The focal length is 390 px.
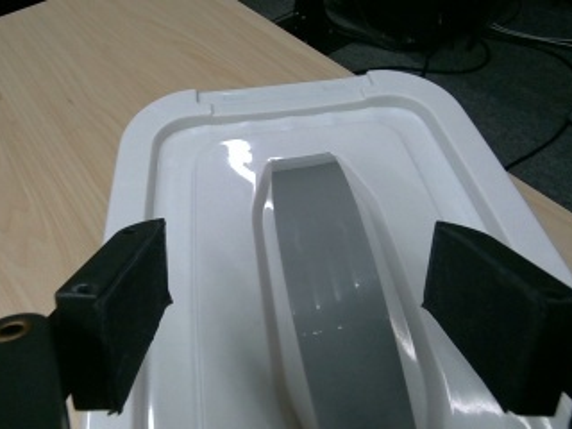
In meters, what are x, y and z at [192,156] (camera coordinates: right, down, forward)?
(-0.045, -0.028, 0.185)

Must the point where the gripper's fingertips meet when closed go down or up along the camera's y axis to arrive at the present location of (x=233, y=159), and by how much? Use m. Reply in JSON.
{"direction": "up", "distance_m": 0.033}

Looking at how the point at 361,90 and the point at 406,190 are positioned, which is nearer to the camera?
the point at 406,190

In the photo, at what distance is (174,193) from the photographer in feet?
0.571

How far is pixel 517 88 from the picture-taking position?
1548 millimetres

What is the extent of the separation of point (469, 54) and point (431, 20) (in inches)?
9.42

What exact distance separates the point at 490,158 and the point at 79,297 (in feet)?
0.577

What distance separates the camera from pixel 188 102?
195mm

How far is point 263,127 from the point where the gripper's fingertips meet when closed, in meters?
0.099

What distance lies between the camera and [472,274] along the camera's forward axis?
8.5 cm

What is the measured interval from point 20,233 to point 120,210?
0.207 m

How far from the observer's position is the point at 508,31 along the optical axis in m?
1.744

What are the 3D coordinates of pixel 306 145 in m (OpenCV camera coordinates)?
(0.010, -0.034, 0.195)

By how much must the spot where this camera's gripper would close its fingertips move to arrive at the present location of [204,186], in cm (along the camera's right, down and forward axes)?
(-3.9, -1.9, 6.5)

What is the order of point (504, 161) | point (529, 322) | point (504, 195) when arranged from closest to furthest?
point (529, 322), point (504, 195), point (504, 161)

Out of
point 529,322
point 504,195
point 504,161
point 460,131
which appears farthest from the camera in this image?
point 504,161

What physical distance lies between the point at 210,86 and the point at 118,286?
1.249ft

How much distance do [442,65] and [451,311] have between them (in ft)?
5.767

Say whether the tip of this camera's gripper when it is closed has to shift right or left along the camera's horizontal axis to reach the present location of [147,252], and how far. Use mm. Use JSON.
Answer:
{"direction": "left", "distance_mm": 31}

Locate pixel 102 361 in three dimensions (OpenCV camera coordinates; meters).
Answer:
(-0.032, 0.026, 0.065)

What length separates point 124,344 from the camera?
0.071 m

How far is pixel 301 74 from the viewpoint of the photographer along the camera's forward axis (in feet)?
1.406

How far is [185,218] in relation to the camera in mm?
169

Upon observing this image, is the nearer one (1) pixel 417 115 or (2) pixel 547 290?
(2) pixel 547 290

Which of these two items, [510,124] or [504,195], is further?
[510,124]

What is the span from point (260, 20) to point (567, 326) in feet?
1.660

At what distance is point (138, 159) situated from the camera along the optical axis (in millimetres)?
173
